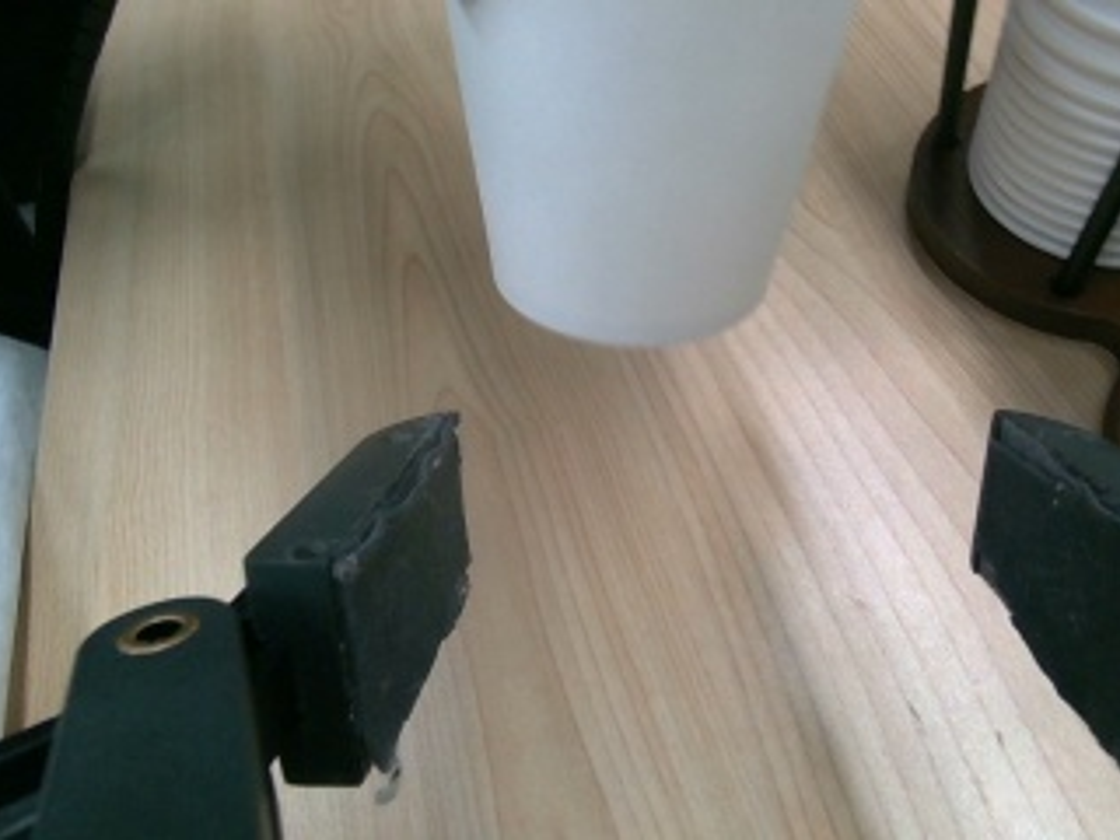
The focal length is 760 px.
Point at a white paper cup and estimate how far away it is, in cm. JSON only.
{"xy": [642, 103], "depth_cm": 10.5}
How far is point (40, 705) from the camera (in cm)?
18.6
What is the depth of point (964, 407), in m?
0.200
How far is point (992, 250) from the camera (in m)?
0.212
